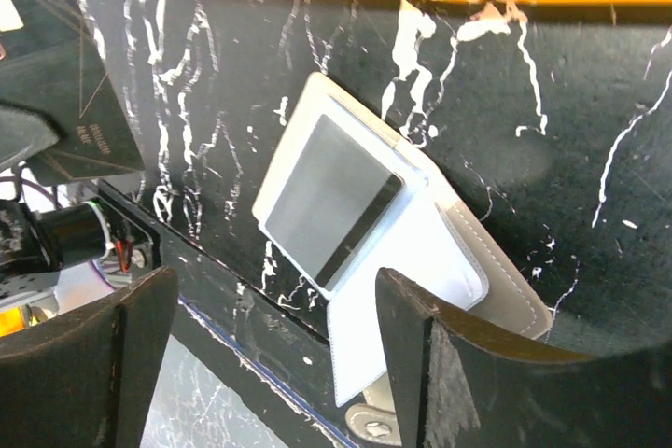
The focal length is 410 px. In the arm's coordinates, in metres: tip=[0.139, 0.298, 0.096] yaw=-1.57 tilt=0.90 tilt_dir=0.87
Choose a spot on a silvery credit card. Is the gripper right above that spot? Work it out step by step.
Silvery credit card: at (331, 202)
Going straight down, the gripper lands at: (376, 228)
Offset right in the image ≈ -0.027 m
Offset up in the image ≈ 0.009 m
Image right, in the arm's axes = (cos(yaw), sin(yaw)) = (cos(-1.57), sin(-1.57)) = (0.001, -1.000)
Image up, in the arm's axes = (-sin(yaw), cos(yaw)) = (1.000, 0.001)
Move = offset right · image right + offset up · image up = -0.027 · (0.001, -1.000) + 0.009 · (1.000, 0.001) = (0.009, 0.027) m
Target = tip + move = (0.139, 0.298) + (0.009, 0.027) = (0.148, 0.325) m
Length of the move = √(0.009² + 0.027²) = 0.028 m
Lined up (within 0.02 m)? 0.028 ≥ 0.02, so no
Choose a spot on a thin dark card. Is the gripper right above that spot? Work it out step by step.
Thin dark card: at (57, 93)
Going straight down, the gripper lands at: (376, 228)
Offset right in the image ≈ -0.095 m
Offset up in the image ≈ 0.063 m
Image right, in the arm's axes = (cos(yaw), sin(yaw)) = (cos(-1.57), sin(-1.57)) = (0.001, -1.000)
Image up, in the arm's axes = (-sin(yaw), cos(yaw)) = (1.000, 0.001)
Move = offset right · image right + offset up · image up = -0.095 · (0.001, -1.000) + 0.063 · (1.000, 0.001) = (0.063, 0.095) m
Target = tip + move = (0.139, 0.298) + (0.063, 0.095) = (0.202, 0.393) m
Length of the move = √(0.063² + 0.095²) = 0.114 m
Lined up (within 0.02 m)? 0.114 ≥ 0.02, so no
